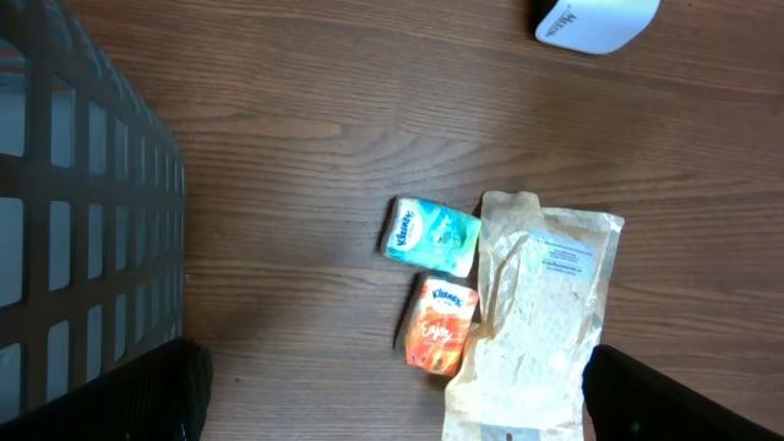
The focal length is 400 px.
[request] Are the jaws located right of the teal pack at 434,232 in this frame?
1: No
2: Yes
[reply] 1
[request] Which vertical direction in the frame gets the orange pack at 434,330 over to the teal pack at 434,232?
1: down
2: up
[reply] 2
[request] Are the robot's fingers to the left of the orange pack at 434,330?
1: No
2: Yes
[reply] 2
